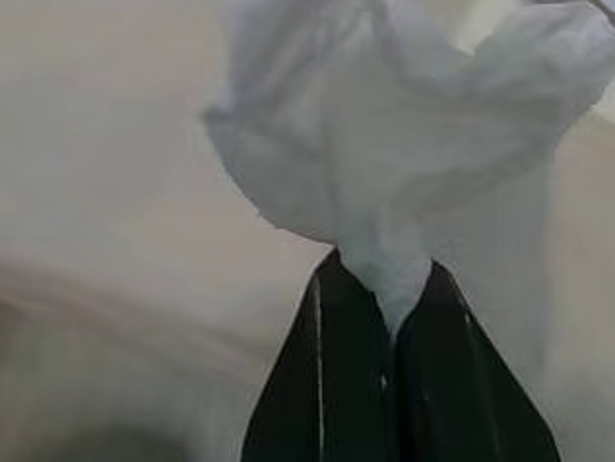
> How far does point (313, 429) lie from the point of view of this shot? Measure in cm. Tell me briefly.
It's roughly 7.3 centimetres from the lens.
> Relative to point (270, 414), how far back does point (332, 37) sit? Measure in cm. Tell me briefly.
Point (332, 37) sits 2.0 centimetres further back.
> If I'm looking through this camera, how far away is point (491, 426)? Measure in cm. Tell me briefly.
About 7.2 centimetres from the camera.
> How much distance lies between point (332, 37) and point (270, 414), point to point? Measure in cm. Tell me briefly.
Close to 4.6 centimetres.
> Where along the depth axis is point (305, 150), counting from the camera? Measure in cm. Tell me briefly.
Maybe 9.5 centimetres.
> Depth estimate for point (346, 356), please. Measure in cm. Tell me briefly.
7.9 centimetres from the camera.
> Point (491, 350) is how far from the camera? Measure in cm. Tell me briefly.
Approximately 8.0 centimetres.
